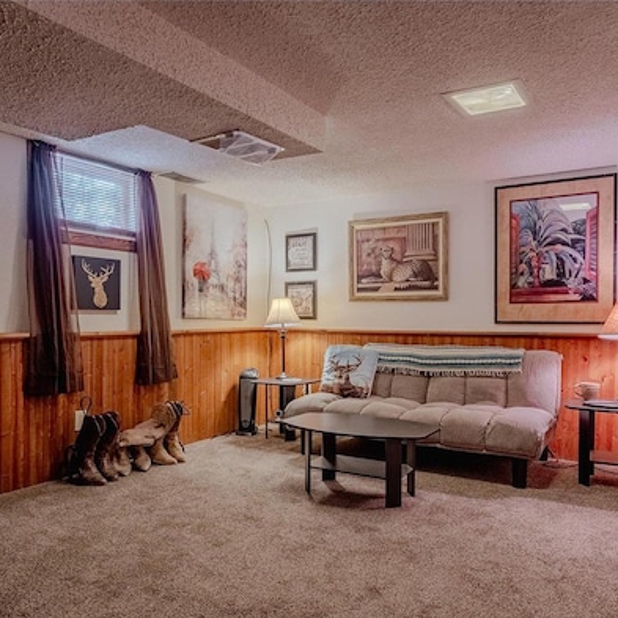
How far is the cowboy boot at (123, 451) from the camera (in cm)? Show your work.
Opposite edges: (120, 432), (125, 476)
Real span ≈ 31.6 cm
Span in pixels = √((125 − 120)² + (476 − 432)²) = 44 px
Focal length ≈ 580 px
Depth = focal length × real span ÷ span in pixels = 580 × 31.6 ÷ 44 = 416.5 cm
